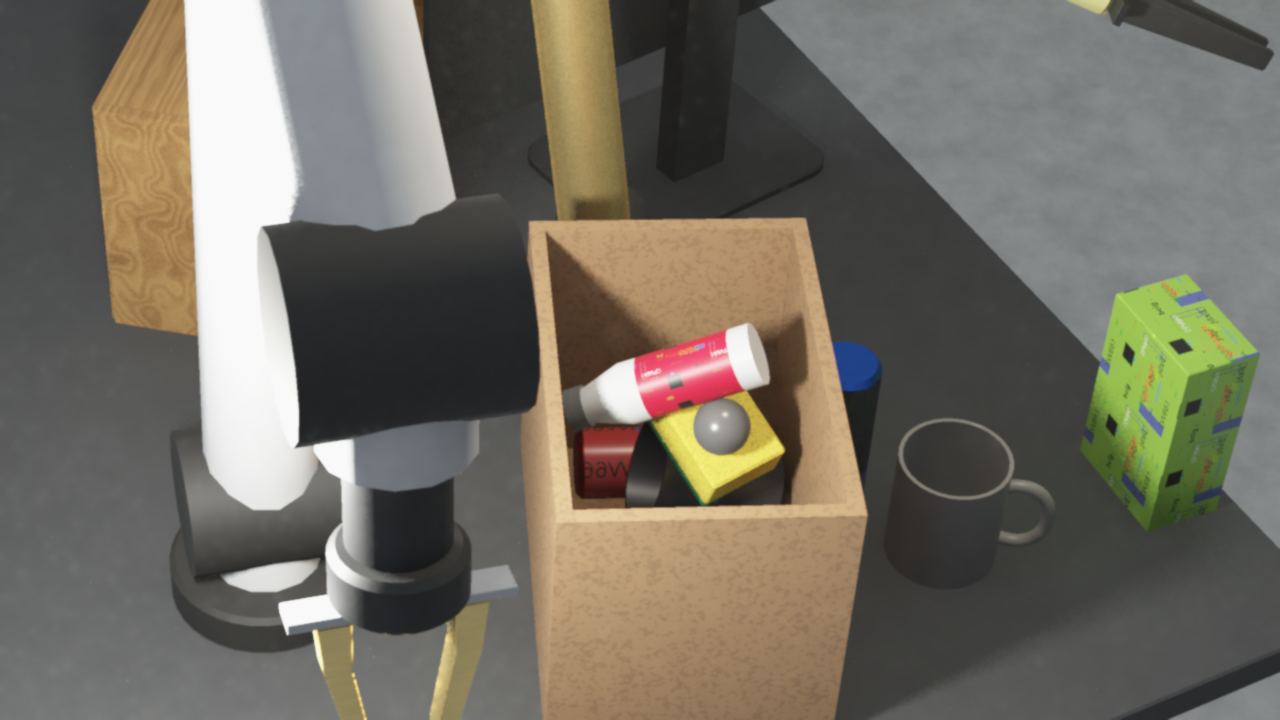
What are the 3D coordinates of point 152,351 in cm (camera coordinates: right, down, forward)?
(-38.4, -0.7, 215.0)

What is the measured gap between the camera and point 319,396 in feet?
4.032

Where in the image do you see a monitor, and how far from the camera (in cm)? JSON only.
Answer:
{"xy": [663, 143], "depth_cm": 231.8}

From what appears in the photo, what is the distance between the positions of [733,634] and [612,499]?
0.861 ft

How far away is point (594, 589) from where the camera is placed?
5.827 feet

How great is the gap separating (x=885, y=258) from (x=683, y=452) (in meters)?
0.443

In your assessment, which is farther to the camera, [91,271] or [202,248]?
[91,271]

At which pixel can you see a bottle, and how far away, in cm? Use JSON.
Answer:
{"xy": [670, 380], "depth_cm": 186.1}

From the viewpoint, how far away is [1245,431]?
3.108m

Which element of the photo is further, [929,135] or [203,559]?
[929,135]

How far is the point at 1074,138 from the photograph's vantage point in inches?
137.71

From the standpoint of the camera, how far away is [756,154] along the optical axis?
7.760 feet

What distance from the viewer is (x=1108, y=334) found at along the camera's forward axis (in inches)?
80.44

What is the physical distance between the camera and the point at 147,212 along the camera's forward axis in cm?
208.9

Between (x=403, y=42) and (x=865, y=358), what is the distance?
774mm

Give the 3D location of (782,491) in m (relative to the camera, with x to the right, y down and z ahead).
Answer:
(0.103, 0.095, 1.973)

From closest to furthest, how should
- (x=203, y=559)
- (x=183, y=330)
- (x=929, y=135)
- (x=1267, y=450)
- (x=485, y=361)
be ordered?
(x=485, y=361)
(x=203, y=559)
(x=183, y=330)
(x=1267, y=450)
(x=929, y=135)

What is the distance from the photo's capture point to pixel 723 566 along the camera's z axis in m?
1.772

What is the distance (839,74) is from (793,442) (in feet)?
5.448
